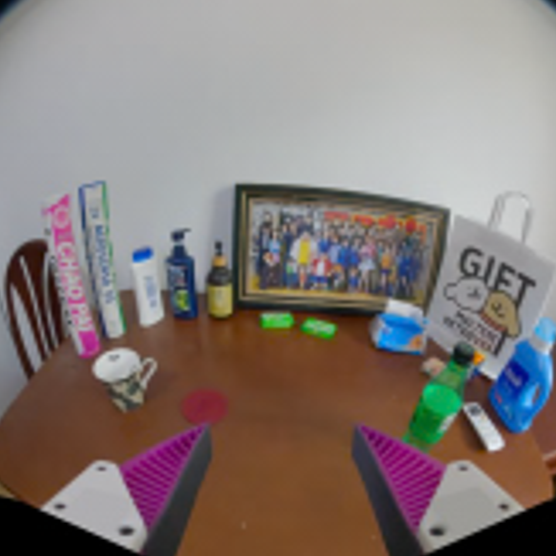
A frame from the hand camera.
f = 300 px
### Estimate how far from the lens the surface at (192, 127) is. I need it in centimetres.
Somewhere near 75.2 cm.

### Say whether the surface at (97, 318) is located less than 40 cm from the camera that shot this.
nope

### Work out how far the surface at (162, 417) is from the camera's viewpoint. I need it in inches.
It's roughly 18.9 in from the lens.

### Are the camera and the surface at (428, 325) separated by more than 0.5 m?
yep

